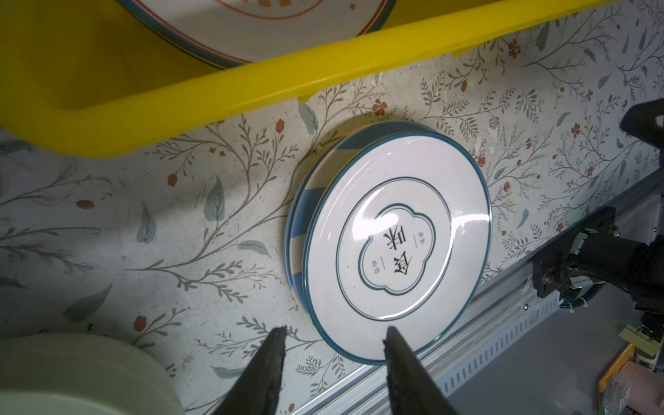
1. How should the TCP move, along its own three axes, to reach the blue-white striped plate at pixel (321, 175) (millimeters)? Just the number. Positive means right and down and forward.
[-6, -27, 111]
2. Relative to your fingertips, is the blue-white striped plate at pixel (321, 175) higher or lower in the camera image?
Higher
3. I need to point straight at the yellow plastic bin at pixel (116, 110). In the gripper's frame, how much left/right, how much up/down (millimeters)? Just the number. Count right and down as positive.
[-64, -81]
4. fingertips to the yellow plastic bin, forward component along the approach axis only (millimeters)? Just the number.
14
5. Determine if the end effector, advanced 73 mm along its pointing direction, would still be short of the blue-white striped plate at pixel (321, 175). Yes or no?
Yes
